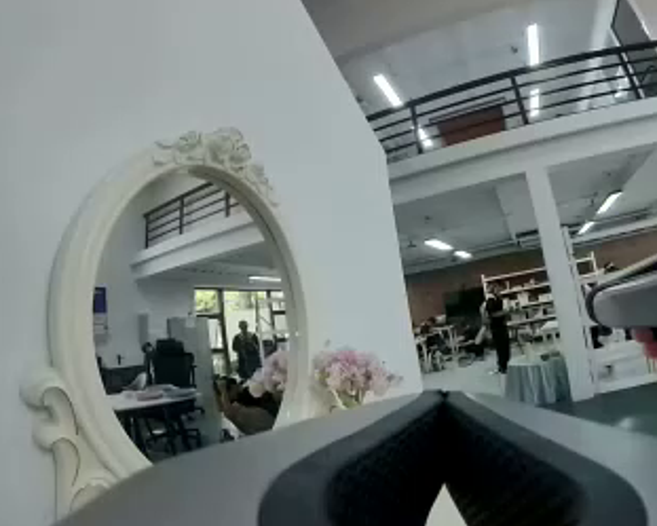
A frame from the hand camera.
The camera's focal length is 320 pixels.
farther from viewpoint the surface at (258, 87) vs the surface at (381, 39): The surface at (381, 39).
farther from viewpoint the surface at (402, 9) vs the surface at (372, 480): The surface at (402, 9).
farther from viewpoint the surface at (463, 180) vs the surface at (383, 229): The surface at (463, 180).
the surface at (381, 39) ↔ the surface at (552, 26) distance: 2.6 m.
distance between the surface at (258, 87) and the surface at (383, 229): 0.8 m.
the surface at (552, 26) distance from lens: 3.2 m.
